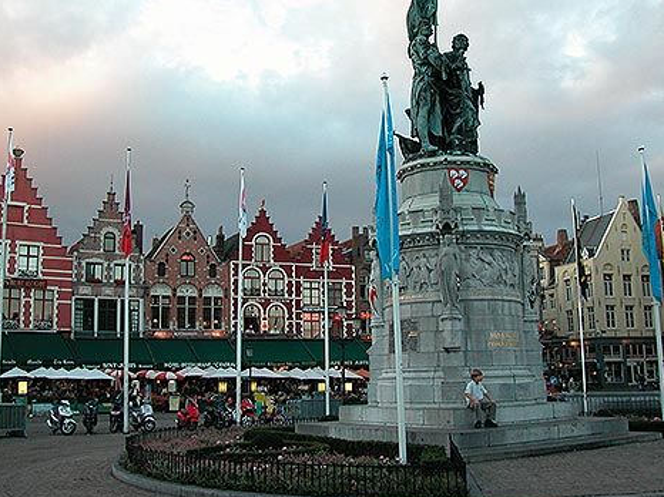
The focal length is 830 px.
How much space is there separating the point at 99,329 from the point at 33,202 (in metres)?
9.87

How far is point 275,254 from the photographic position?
65.2 metres

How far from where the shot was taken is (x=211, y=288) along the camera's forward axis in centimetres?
6238

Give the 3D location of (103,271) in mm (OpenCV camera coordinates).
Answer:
(-16267, 1618, 59002)

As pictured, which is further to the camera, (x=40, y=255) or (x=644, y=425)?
(x=40, y=255)

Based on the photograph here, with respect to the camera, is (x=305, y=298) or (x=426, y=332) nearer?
(x=426, y=332)

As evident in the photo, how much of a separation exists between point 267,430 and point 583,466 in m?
9.66

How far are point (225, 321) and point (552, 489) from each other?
49354mm

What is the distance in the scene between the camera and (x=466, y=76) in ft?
84.8

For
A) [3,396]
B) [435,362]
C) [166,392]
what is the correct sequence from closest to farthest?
[435,362]
[3,396]
[166,392]

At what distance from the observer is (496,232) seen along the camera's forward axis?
22680 millimetres

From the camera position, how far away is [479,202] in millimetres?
23554

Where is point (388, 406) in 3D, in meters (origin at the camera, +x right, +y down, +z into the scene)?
(1.51, 4.23, 22.32)

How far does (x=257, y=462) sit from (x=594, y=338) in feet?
226

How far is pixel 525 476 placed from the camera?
15.9 m

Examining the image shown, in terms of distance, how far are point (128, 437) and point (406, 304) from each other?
26.3 feet

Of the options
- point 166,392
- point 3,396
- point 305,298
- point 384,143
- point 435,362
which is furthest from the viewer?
point 305,298

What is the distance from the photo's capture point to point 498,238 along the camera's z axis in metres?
22.8

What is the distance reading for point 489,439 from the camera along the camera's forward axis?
61.7ft

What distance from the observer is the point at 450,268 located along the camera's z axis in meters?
21.7

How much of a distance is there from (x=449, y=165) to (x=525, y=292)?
4234 mm

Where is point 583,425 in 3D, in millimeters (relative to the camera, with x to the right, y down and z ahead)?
(6558, 4605, 21779)
